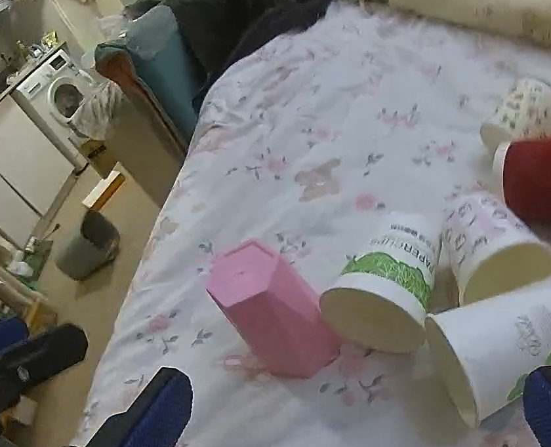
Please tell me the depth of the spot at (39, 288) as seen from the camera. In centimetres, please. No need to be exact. 184
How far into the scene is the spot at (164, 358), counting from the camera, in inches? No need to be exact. 14
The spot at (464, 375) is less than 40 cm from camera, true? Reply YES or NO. YES
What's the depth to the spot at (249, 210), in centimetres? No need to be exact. 44
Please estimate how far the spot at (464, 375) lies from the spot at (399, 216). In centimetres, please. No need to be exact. 13
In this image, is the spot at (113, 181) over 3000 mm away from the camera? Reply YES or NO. NO
